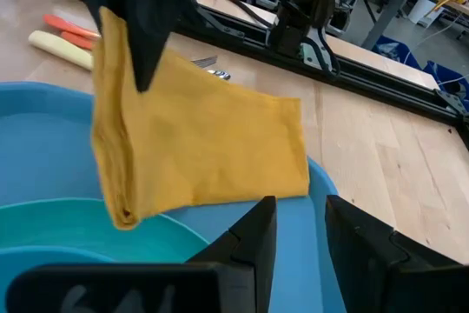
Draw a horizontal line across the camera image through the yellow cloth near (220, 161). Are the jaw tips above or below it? below
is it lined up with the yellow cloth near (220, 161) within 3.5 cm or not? no
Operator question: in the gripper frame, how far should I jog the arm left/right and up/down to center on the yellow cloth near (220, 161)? left 6.2 cm, down 4.3 cm
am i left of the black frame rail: yes
